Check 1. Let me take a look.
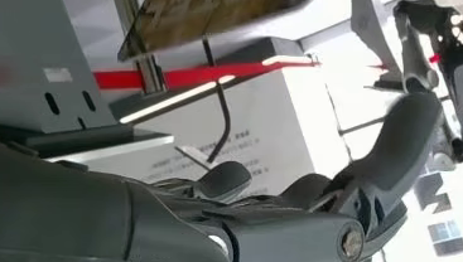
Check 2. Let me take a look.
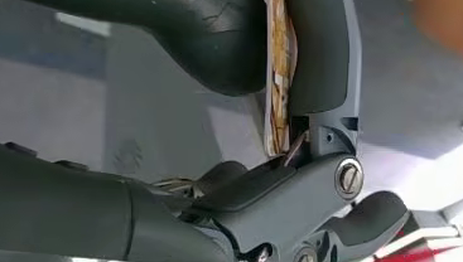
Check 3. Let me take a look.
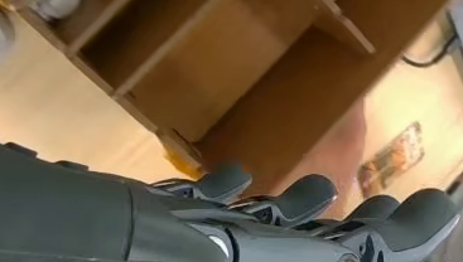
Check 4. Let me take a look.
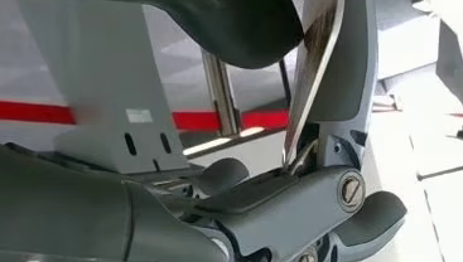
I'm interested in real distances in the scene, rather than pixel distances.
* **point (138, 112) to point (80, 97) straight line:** 0.4 feet
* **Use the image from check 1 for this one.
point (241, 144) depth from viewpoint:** 16.4 feet
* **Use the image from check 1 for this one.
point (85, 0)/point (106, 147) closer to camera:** point (106, 147)
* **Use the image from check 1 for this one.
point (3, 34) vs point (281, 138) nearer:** point (3, 34)
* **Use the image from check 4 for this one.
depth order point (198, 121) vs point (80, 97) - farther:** point (198, 121)
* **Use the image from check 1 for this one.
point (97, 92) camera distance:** 3.9 feet
